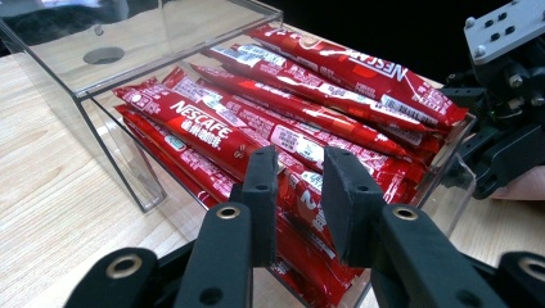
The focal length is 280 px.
**Question:** Work out how far the box @ (116, 137) is from the camera's viewpoint. Use inches. No need to be exact. Reply in plain English.
**Answer:** Estimated at 6 inches.

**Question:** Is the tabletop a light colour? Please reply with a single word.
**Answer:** Yes

**Question:** For this image, is pixel (70, 104) less than 15 inches away from the camera? (Y/N)
**Answer:** Y

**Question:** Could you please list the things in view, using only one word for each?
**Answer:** Sachets, container, gripper, table

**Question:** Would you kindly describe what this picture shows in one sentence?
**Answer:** A black robotic gripper is positioned over a clear plastic container filled with red Nescafé sachets on a light wood-grain table.

